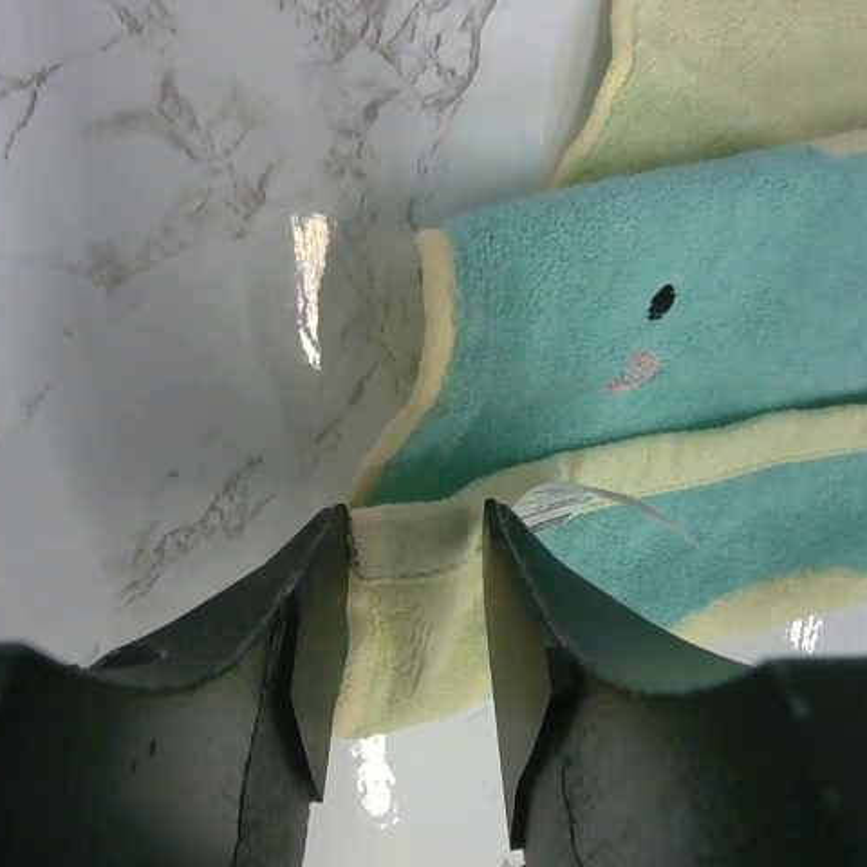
The left-right offset of the towel located at 741,342 with respect to the end effector is 82 millimeters to the right.
Only counting the approach direction, the towel located at 741,342 is forward of the fingertip plane by 50 millimeters.
